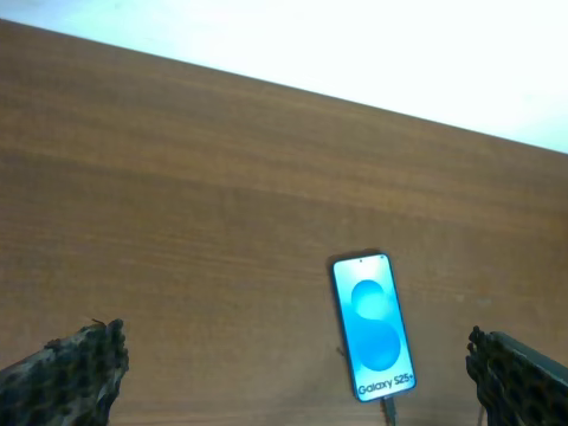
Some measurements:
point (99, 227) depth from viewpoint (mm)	409
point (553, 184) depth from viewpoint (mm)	576
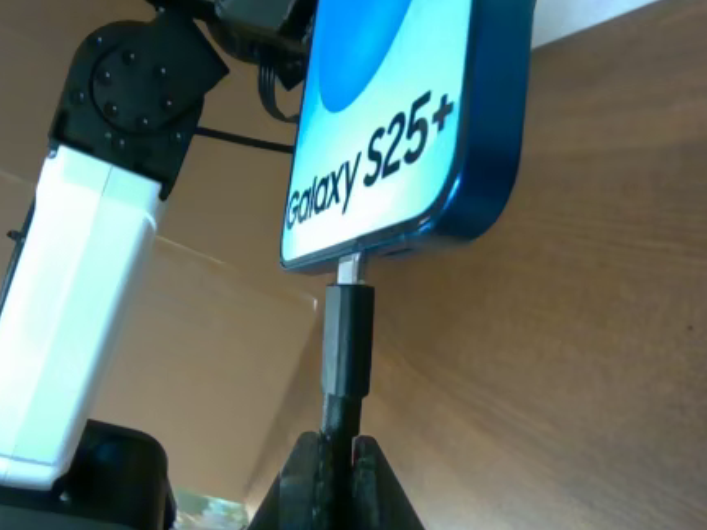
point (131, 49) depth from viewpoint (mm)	237
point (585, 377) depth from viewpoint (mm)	402
